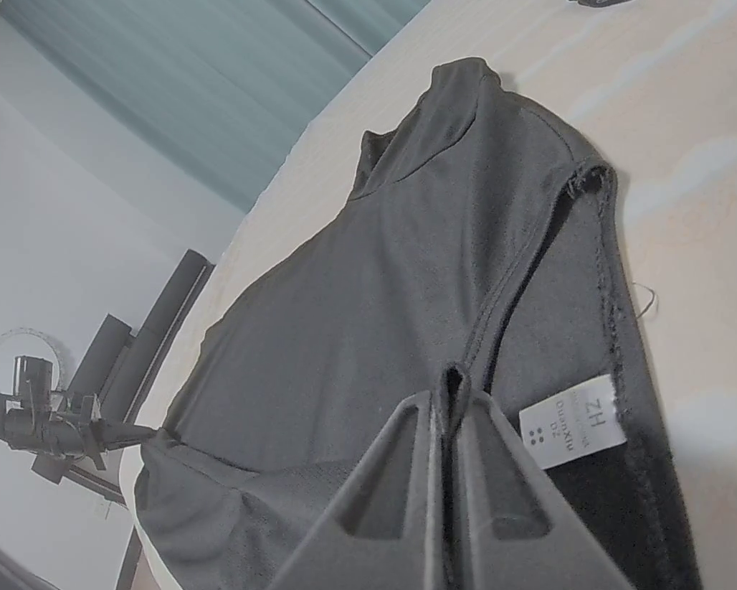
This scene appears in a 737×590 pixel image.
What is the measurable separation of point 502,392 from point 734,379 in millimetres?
72

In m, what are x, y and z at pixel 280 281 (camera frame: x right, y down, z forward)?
(-0.098, -0.014, 0.422)

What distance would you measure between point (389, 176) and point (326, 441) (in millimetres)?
209

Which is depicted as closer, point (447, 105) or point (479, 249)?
point (479, 249)

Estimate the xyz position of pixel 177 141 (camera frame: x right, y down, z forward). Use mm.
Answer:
(-1275, -916, 2178)

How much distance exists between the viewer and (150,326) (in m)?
2.151

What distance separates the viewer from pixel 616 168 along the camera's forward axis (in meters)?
0.119

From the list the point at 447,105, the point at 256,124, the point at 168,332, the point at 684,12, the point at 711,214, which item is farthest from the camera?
the point at 168,332

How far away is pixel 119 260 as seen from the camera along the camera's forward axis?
218.7cm

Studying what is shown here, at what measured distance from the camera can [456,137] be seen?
0.773 feet

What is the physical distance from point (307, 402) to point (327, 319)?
59 millimetres

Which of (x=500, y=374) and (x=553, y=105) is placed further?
(x=553, y=105)

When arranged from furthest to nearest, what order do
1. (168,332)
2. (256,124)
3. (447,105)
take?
(168,332) > (256,124) > (447,105)

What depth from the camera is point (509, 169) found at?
0.540 feet

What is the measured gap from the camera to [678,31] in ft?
0.352

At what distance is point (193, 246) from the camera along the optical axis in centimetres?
241.3

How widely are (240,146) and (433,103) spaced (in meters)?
2.116

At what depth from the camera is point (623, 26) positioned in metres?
0.143

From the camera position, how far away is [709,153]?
8.5cm

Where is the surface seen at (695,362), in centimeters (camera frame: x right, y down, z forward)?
(8.1, 2.2, 7.4)

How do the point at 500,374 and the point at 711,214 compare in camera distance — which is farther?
the point at 500,374

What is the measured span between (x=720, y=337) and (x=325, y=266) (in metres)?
0.284

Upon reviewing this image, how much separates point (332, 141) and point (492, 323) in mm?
665
